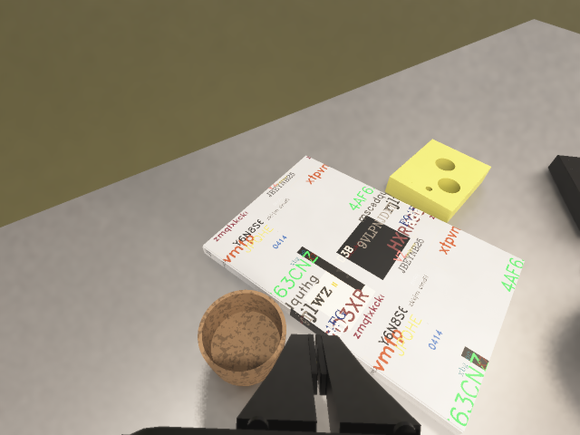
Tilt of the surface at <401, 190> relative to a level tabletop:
90 deg
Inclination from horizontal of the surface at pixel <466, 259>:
0 deg
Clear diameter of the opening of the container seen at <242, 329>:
5.6 cm
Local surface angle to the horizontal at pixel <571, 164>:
0 deg
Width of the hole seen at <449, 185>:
2.3 cm
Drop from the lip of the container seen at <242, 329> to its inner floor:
2.7 cm
